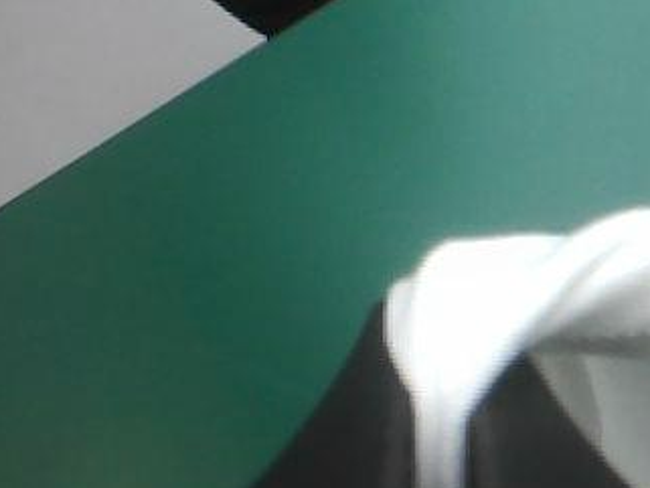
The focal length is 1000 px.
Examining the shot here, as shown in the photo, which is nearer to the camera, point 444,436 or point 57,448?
point 444,436

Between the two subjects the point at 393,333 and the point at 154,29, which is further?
the point at 154,29

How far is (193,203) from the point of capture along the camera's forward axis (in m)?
0.668

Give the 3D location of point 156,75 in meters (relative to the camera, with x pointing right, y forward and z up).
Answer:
(-0.328, 1.984, 0.330)

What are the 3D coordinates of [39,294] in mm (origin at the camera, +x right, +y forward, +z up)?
(-182, 683, -30)

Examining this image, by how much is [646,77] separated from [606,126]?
41 mm

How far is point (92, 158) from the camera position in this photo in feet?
2.383

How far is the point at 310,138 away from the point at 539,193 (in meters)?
0.164

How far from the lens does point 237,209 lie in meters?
0.651

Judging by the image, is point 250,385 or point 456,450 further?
point 250,385

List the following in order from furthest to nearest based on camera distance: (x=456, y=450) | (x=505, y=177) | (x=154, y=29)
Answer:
(x=154, y=29) → (x=505, y=177) → (x=456, y=450)

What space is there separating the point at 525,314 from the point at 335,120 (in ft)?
1.806

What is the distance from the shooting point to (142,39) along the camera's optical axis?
80.80 inches

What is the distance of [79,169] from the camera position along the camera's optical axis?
725 millimetres

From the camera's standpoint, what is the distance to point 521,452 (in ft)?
0.278

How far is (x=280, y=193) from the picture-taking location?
642mm

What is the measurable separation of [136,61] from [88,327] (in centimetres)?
145.0

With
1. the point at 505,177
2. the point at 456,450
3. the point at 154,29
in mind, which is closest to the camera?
the point at 456,450

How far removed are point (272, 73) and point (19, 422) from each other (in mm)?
268

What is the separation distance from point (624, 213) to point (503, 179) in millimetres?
76

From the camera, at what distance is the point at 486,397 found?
3.68 inches

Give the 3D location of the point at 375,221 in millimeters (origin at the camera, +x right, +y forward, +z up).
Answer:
(30, 602, 13)

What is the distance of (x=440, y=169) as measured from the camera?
0.601 metres
